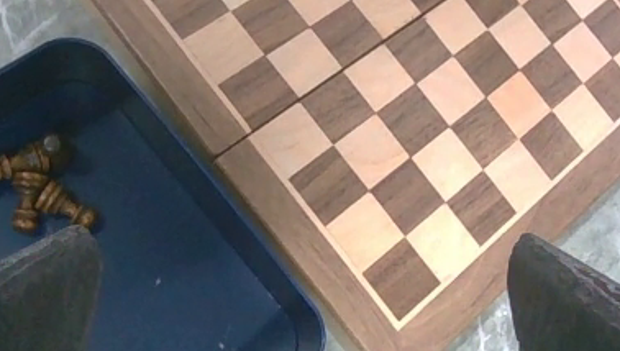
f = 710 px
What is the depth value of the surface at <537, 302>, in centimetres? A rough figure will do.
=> around 13 cm
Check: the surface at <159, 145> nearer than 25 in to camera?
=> yes
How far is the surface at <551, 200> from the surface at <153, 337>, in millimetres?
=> around 225 mm
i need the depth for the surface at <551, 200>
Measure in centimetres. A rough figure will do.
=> around 39 cm
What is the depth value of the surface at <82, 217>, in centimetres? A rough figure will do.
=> around 34 cm
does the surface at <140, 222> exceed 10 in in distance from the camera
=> yes
